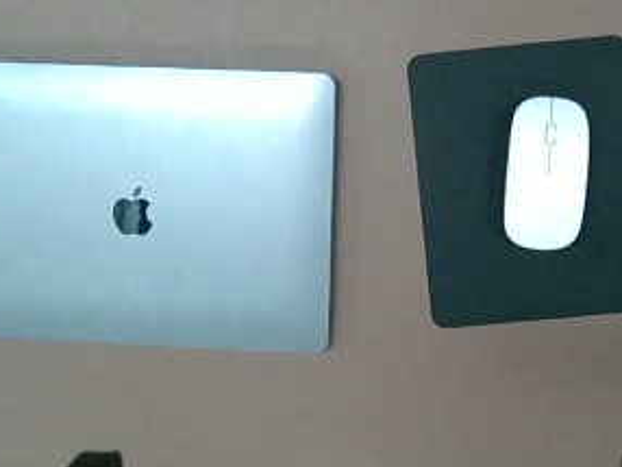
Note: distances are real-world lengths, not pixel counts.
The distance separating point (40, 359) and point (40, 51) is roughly 9.4 inches.
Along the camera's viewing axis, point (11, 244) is 26.7 inches out.
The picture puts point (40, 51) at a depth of 26.0 inches.
